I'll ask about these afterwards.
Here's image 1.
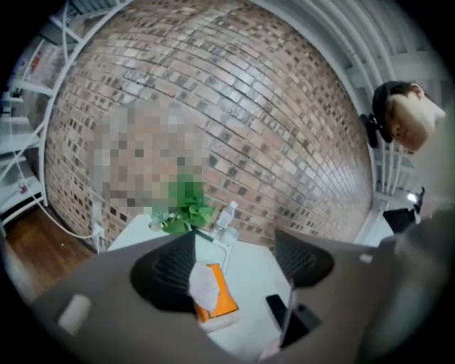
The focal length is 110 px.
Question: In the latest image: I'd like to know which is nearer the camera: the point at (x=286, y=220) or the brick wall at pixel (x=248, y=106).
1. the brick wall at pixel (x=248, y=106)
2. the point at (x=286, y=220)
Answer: 1

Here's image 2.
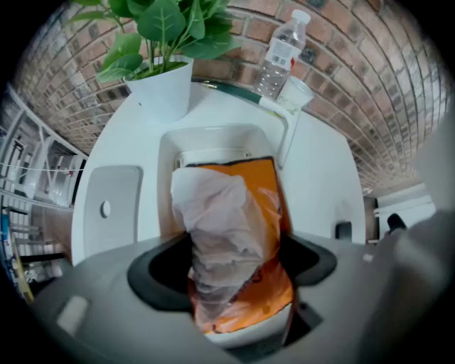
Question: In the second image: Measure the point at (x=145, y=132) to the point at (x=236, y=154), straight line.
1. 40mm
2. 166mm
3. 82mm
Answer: 2

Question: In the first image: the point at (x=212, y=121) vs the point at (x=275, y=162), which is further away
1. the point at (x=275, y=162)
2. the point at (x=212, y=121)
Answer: 1

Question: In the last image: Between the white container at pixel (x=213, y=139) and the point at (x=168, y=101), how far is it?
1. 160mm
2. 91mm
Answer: 2

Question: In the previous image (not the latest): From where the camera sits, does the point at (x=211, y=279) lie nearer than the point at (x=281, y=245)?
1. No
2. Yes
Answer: 1

